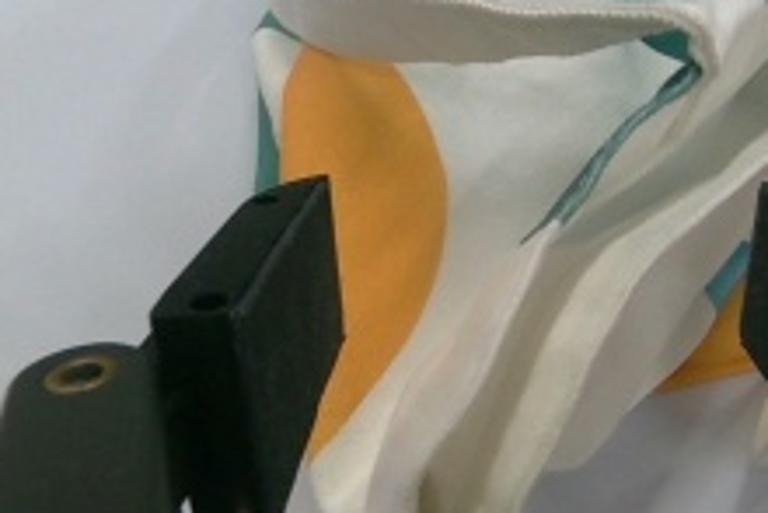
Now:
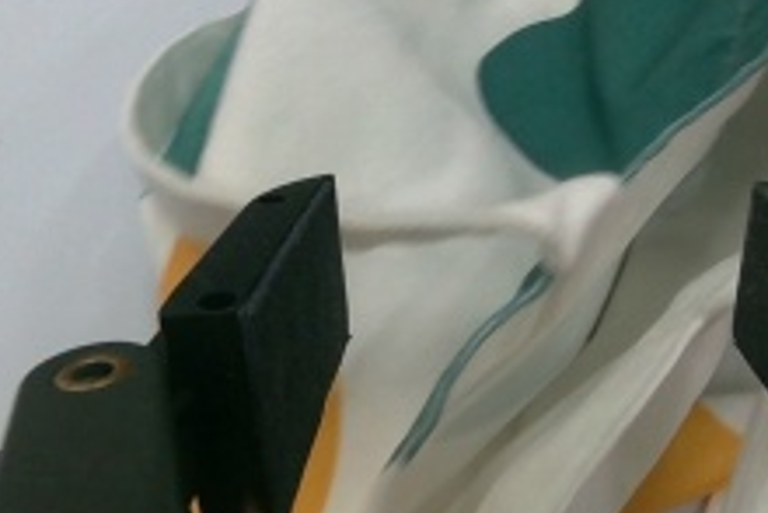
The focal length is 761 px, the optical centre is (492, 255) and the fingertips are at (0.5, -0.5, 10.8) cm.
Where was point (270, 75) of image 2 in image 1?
out of view
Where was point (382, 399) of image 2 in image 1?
[488, 222]
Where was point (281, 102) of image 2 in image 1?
out of view
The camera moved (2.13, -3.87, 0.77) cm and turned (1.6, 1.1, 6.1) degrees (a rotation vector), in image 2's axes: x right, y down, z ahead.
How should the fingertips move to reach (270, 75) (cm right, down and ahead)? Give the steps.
Match in image 1: out of view, so can't triangulate
Depth by eye ≈ 20.7 cm
Right of the camera = (x - centre x) × depth / focal length = (270 - 492) × 20.7 / 761 = -6.0 cm
Down from the camera = (y - centre y) × depth / focal length = (75 - 255) × 20.7 / 761 = -4.9 cm
Offset = (right, down, depth) - fingertips = (-6.0, -4.9, 20.7) - (0.5, -0.5, 10.8) = (-6.5, -4.4, 9.9) cm
Between the fingers? no
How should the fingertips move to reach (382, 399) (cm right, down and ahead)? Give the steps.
Match in image 1: (488, 222)
Lens distortion: small
Without the rotation = (488, 222) rotated by (-1.6, -1.1, -6.1) degrees = (471, 245)
Shift in y = 245 - 399 = -154 px
Pixels from centre = 245 - 255 = -10 px
Depth = (focal length × move down - pixels from centre × move ahead) / shift = (761 × (-3.87) - (-10) × 0.77) / (-154) = (-2945.07 - (-7.7)) / (-154) = -2937.37 / (-154) = 19.1 cm
Right of the camera = (x - centre x) × depth / focal length = (382 - 492) × 19.1 / 761 = -2.8 cm
Down from the camera = (y - centre y) × depth / focal length = (399 - 255) × 19.1 / 761 = 3.6 cm
Offset = (right, down, depth) - fingertips = (-2.8, 3.6, 19.1) - (0.5, -0.5, 10.8) = (-3.3, 4.1, 8.3) cm
Between the fingers? no
